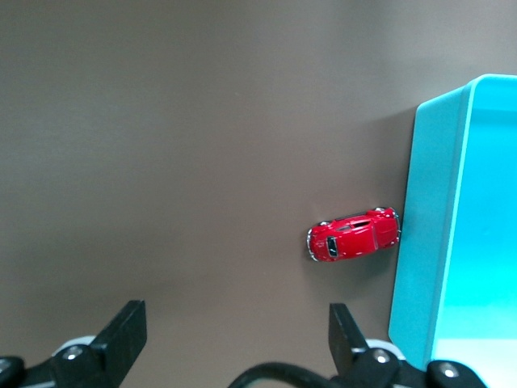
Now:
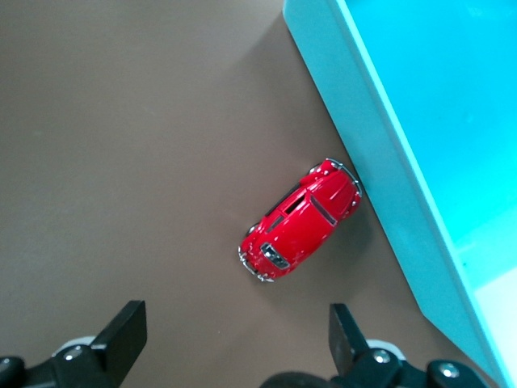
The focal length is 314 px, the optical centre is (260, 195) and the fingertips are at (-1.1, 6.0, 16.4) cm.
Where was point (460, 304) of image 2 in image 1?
[425, 335]
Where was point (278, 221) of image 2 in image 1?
[345, 228]
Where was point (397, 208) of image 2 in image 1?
[417, 259]
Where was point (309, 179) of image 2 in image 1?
[374, 213]
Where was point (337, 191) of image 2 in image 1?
[387, 230]
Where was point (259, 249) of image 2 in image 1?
[325, 237]
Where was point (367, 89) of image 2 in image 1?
[450, 177]
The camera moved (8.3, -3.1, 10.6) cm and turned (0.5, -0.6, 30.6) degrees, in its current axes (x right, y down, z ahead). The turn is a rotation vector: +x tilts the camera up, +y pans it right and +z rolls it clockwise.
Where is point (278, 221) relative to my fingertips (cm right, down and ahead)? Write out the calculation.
Match in image 1: (345, 228)
Lens distortion: small
With the camera's turn undone = (345, 228) rotated by (-0.5, 0.6, -30.6) degrees = (354, 182)
Disparity in x = 354 - 278 = 76 px
Pixels from centre = 354 - 260 = 94 px
Depth = (focal length * move right - pixels from centre * move ahead) / disparity = (314 * 8.3 - 94 * 10.6) / 76 = (2606.2 - 996.4) / 76 = 1609.8 / 76 = 21.2 cm
Right of the camera = (x - centre x) * depth / focal length = (278 - 260) * 21.2 / 314 = 1.2 cm
Down from the camera = (y - centre y) * depth / focal length = (221 - 195) * 21.2 / 314 = 1.8 cm
From the fingertips = (right, down, depth) - fingertips = (1.2, 1.8, 21.2) - (-1.1, 6.0, 16.4) = (2.3, -4.2, 4.8) cm
Between the fingers? no
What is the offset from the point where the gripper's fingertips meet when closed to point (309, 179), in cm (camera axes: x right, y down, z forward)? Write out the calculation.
Match in image 1: (374, 213)
Lens distortion: small
With the camera's turn undone = (374, 213) rotated by (-0.5, 0.6, -30.6) degrees = (372, 154)
Disparity in x = 372 - 309 = 63 px
Pixels from centre = 372 - 260 = 112 px
Depth = (focal length * move right - pixels from centre * move ahead) / disparity = (314 * 8.3 - 112 * 10.6) / 63 = (2606.2 - 1187.2) / 63 = 1419 / 63 = 22.5 cm
Right of the camera = (x - centre x) * depth / focal length = (309 - 260) * 22.5 / 314 = 3.5 cm
Down from the camera = (y - centre y) * depth / focal length = (179 - 195) * 22.5 / 314 = -1.1 cm
From the fingertips = (right, down, depth) - fingertips = (3.5, -1.1, 22.5) - (-1.1, 6.0, 16.4) = (4.6, -7.1, 6.1) cm
Between the fingers? no
